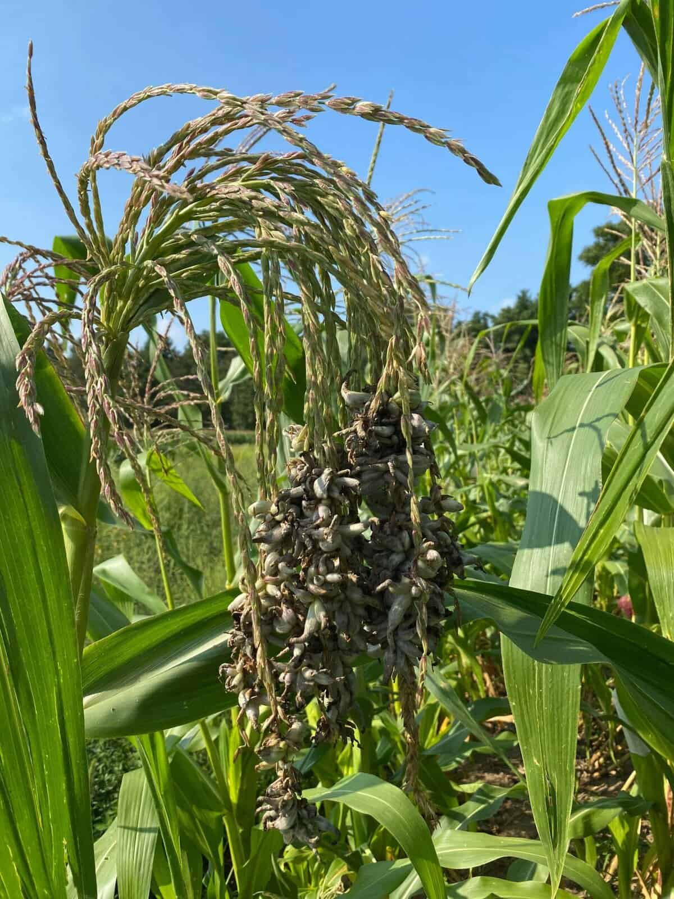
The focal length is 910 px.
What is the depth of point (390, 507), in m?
0.521
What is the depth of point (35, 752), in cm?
52.7
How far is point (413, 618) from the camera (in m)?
0.499
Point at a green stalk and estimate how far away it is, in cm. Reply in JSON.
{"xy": [88, 509], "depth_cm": 61.7}
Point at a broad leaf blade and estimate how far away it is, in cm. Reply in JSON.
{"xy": [561, 269], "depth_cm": 81.6}
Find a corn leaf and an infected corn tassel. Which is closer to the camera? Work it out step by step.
Corn leaf: at (541, 573), depth ≈ 63.7 cm
Infected corn tassel: at (342, 589), depth ≈ 50.2 cm
Comparison: 50.2 < 63.7
Closer: infected corn tassel
